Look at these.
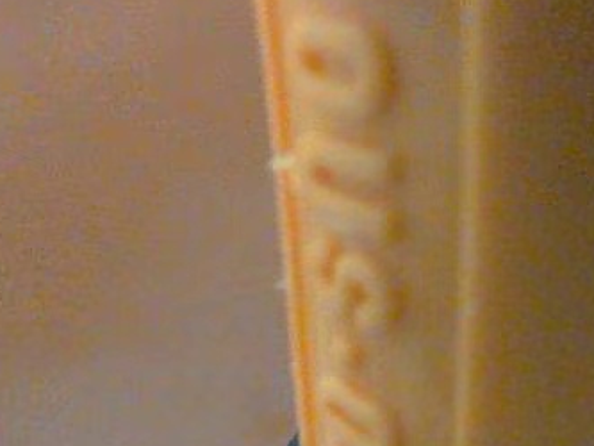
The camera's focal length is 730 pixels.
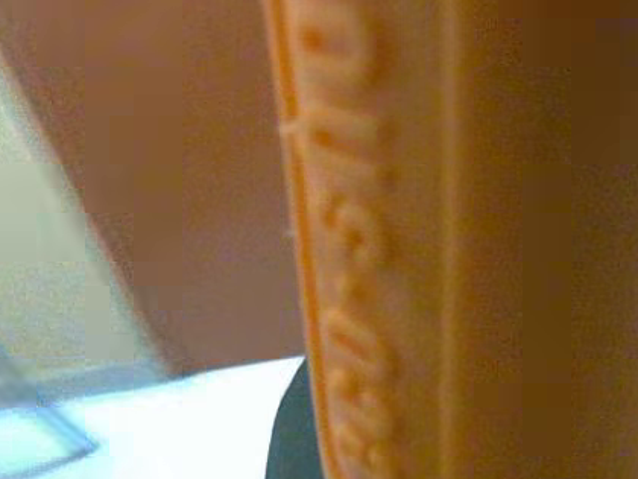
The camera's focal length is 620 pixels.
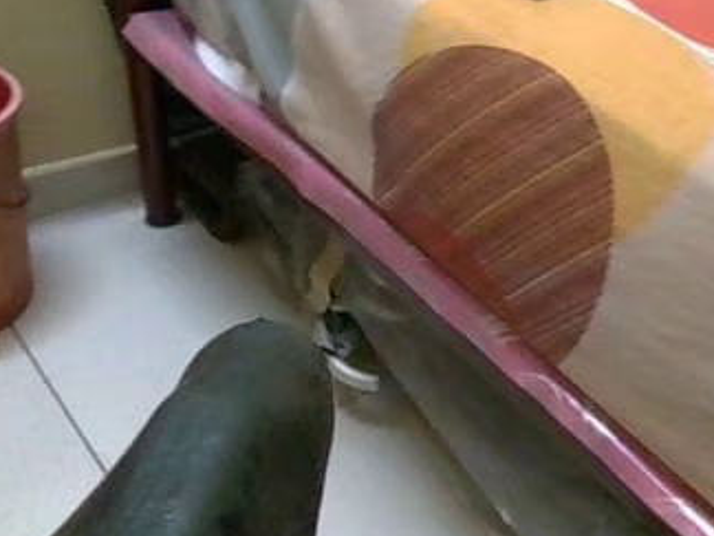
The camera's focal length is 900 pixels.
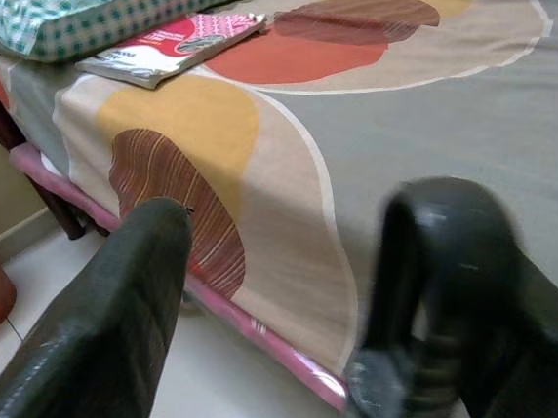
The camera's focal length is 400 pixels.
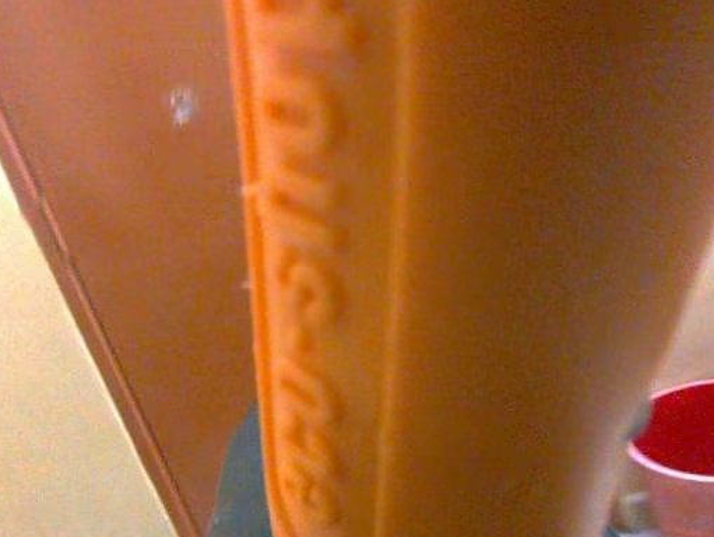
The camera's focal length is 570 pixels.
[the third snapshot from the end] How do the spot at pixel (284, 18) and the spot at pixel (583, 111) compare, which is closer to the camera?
The spot at pixel (583, 111)

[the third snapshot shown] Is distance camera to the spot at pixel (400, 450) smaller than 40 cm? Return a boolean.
False

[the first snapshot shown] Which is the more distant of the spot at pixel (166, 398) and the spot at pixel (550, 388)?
The spot at pixel (166, 398)

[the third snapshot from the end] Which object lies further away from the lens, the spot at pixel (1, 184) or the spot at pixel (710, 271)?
The spot at pixel (1, 184)

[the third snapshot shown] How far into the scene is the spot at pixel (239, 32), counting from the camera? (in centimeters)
About 99.7 cm

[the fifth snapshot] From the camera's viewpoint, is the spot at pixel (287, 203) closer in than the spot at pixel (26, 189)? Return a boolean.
True

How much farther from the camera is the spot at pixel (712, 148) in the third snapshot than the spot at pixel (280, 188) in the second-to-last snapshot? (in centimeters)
20.6 cm

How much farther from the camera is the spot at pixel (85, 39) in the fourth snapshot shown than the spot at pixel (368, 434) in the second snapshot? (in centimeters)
56.3 cm

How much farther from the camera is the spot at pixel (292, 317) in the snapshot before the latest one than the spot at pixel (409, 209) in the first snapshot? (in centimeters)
38.4 cm

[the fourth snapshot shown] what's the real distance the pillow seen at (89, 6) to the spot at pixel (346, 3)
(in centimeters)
About 44.9 cm

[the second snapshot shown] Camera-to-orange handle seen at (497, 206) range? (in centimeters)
About 5.0 cm

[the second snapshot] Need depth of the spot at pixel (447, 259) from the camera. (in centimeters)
About 5.4 cm

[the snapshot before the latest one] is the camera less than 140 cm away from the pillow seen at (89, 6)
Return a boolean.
True

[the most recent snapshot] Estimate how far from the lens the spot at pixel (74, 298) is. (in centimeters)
About 91.8 cm

